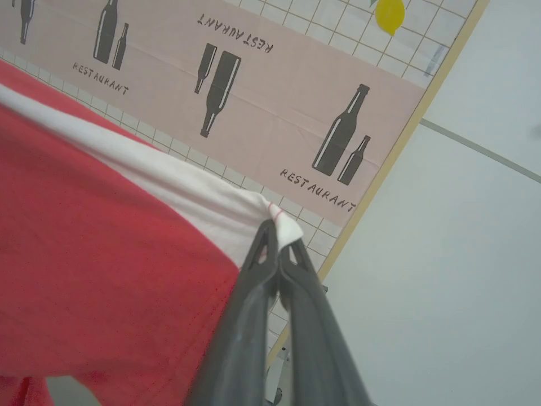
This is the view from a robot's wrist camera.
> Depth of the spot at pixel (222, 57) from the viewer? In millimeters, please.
Depth: 571 millimeters.
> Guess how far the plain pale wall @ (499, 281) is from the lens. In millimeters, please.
Roughly 725 millimeters.
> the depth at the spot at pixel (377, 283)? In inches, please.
Approximately 31.2 inches.
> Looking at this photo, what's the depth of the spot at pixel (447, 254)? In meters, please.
The depth is 0.736 meters.
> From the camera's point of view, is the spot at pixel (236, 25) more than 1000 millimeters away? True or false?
false
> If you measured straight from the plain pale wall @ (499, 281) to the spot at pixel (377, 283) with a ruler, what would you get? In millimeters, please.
I'd say 311 millimeters.
